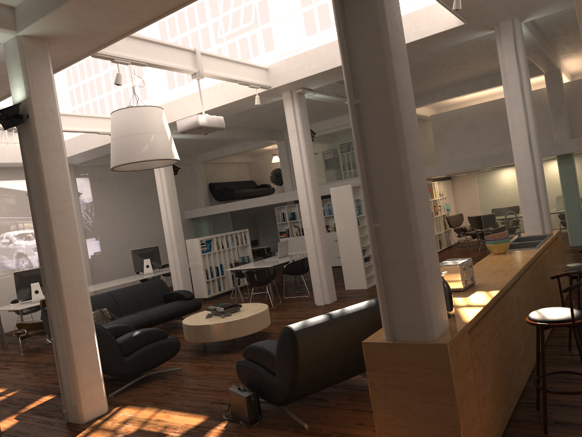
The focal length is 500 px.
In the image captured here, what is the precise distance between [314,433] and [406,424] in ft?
5.16

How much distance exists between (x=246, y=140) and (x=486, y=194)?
8.21 m

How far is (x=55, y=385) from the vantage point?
8.46 metres

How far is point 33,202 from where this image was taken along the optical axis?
6514 millimetres

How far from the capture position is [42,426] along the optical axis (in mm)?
6595

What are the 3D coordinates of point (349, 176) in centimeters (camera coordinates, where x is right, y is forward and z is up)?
(214, 1830, 152)

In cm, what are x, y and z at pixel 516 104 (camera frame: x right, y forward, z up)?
(401, 897, 203)

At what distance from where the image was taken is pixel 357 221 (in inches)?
510

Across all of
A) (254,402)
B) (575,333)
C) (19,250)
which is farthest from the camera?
(19,250)

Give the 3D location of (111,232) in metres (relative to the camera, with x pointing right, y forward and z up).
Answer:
(-6.62, 18.60, -0.51)

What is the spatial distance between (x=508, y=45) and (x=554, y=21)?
258cm

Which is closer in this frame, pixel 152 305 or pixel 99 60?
pixel 152 305

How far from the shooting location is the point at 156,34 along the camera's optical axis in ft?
47.4

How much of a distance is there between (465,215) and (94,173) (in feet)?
46.6

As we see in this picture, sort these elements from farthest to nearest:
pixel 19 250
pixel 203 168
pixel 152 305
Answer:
pixel 203 168 > pixel 19 250 > pixel 152 305

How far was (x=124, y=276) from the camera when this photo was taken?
1882cm

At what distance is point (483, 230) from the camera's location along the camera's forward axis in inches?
600

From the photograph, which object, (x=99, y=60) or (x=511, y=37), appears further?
(x=99, y=60)

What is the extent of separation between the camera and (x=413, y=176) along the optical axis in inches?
148

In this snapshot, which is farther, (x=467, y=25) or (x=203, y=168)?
(x=203, y=168)

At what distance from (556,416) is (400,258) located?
2.44 m

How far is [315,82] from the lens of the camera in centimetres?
1114

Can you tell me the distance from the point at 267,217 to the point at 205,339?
54.8ft
